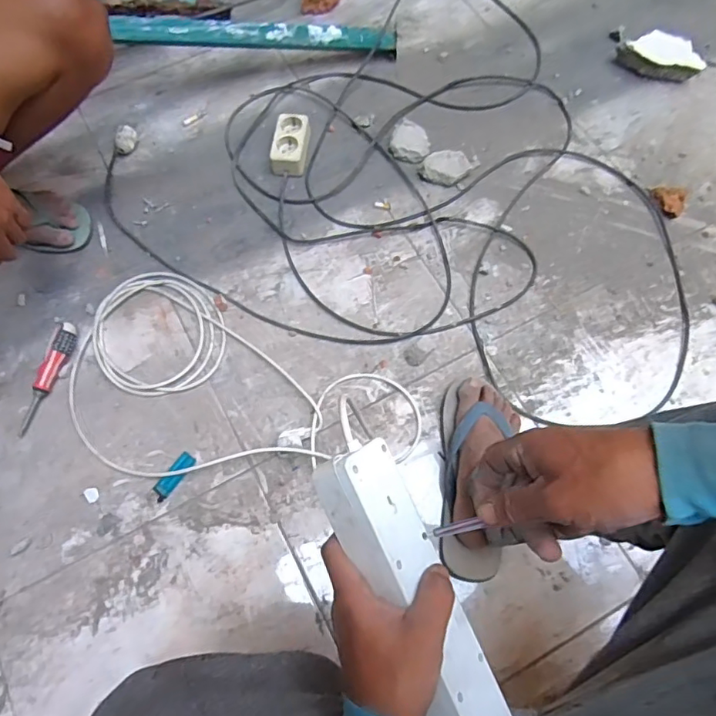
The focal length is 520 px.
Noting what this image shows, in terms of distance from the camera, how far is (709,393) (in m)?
0.792

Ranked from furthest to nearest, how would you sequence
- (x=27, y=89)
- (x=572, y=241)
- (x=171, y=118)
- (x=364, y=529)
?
(x=171, y=118) → (x=572, y=241) → (x=27, y=89) → (x=364, y=529)

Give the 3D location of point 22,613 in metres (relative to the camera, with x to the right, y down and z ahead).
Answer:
(-0.450, 0.343, 0.675)

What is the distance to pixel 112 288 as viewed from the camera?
33.55 inches

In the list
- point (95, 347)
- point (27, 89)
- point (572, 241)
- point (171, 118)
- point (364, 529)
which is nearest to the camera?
point (364, 529)

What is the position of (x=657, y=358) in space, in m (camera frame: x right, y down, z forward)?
(0.458, 0.002, 0.819)

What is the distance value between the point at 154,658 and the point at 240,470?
26.0cm

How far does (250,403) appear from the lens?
78.6 centimetres

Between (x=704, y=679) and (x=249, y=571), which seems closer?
(x=704, y=679)

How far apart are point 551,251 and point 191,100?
723 mm

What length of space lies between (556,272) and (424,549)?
63.3cm

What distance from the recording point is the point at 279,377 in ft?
2.609

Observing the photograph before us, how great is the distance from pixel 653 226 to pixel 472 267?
1.049 ft

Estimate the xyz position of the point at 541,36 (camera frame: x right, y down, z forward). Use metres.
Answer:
(0.363, -0.637, 1.070)

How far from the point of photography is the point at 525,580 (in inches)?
27.68

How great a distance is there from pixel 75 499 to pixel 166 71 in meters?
0.826

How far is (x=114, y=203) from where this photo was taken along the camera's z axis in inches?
35.70

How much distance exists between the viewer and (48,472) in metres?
0.738

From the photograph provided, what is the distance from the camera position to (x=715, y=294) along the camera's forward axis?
2.818ft

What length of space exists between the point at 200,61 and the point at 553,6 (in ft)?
2.377

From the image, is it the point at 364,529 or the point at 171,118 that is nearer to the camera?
the point at 364,529

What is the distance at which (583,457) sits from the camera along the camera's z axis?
298 mm
